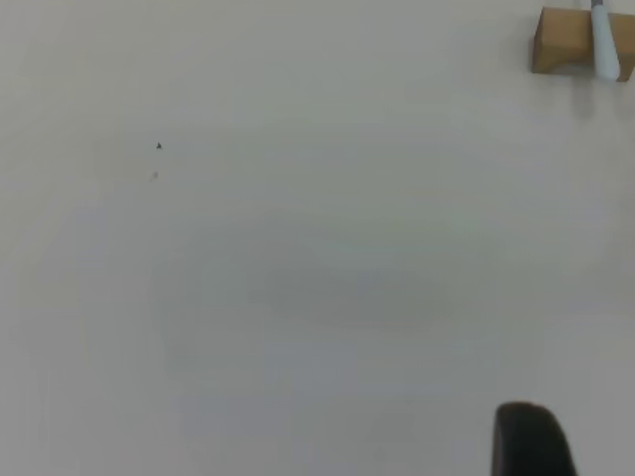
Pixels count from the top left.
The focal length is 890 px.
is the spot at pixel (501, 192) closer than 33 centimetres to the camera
nope
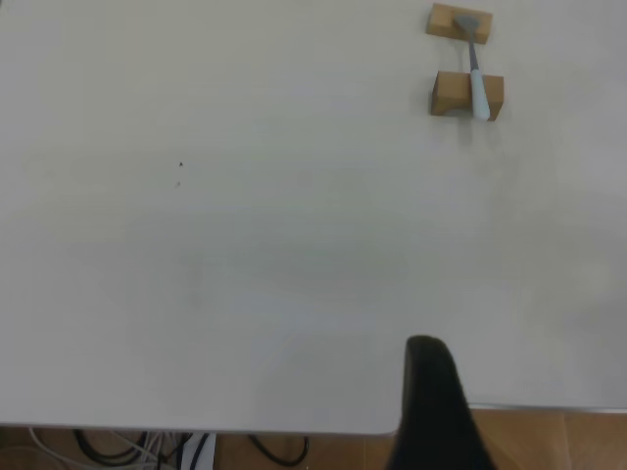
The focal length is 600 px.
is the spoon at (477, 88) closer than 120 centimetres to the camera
yep
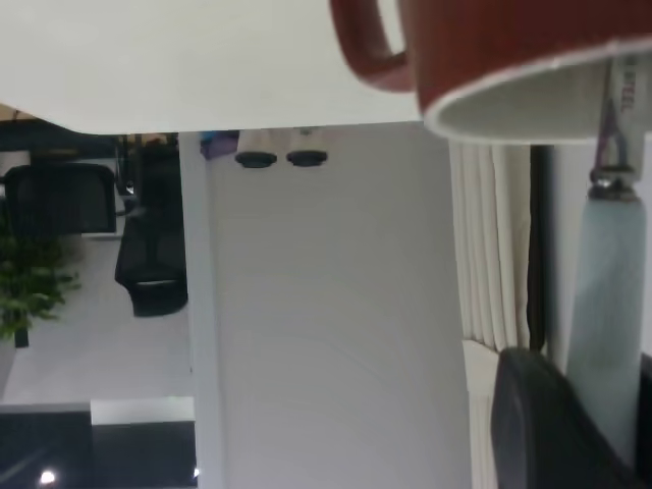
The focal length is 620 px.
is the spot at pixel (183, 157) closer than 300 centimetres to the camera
yep
